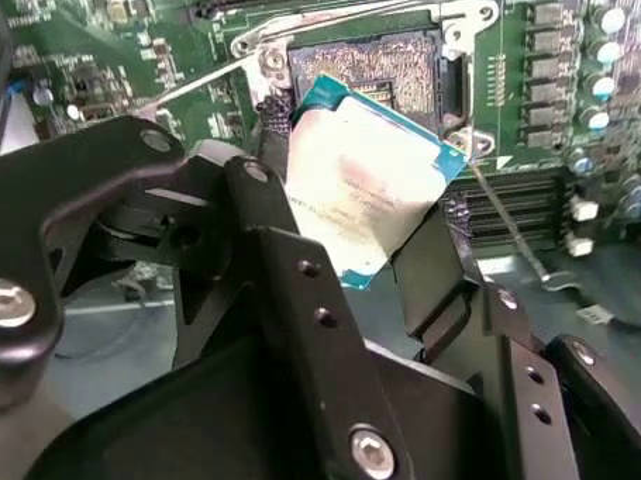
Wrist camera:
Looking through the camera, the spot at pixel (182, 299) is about 109mm away.
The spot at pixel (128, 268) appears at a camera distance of 101mm.
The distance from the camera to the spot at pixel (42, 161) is 83mm.
